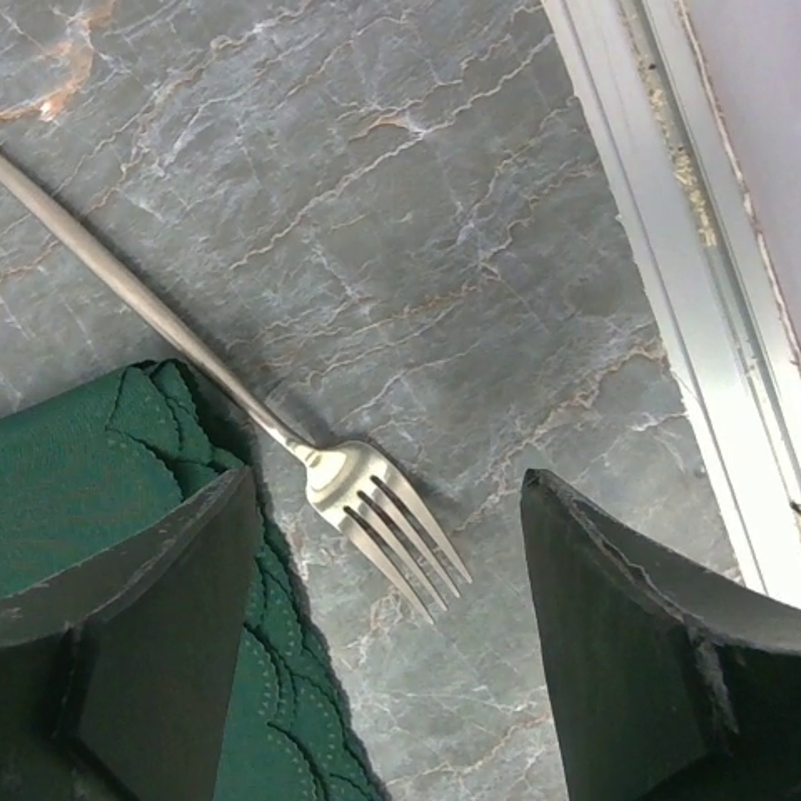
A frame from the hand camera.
- If this image were split down the middle into two tiles, which tile would lack the slim pale handle, right or left? Return JSON.
- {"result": "right"}
- Assuming x increases rightward, does the slim pale handle have a larger x-coordinate than the image's centre pixel? Return JSON.
- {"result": "no"}
